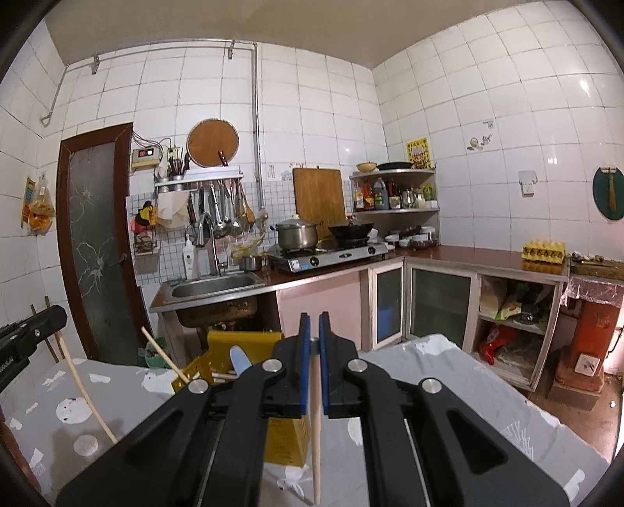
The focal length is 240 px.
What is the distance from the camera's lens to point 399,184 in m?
1.948

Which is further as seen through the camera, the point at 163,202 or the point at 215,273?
the point at 215,273

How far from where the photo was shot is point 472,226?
1557 millimetres

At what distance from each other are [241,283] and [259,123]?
1.172 metres

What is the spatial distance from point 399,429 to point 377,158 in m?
2.391

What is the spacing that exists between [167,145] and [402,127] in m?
2.013

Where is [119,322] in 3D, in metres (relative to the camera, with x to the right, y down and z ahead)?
(-1.348, 0.463, 1.230)

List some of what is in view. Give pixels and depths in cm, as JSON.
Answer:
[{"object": "wooden stick", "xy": [164, 355], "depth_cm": 23.3}, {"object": "yellow basket", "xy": [242, 351], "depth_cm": 27.8}]

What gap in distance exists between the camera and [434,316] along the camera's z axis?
139.1 cm

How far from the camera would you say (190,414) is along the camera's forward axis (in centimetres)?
4.7

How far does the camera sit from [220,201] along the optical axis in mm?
1430

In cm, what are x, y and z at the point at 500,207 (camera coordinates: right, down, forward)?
(135.4, -34.8, 131.4)

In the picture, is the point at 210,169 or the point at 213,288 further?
the point at 210,169

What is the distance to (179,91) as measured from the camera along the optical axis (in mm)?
1238

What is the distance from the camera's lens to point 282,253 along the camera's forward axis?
4.712 ft

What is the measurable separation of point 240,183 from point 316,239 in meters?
0.644

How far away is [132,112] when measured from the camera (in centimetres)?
109.3

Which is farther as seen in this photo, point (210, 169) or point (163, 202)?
point (210, 169)
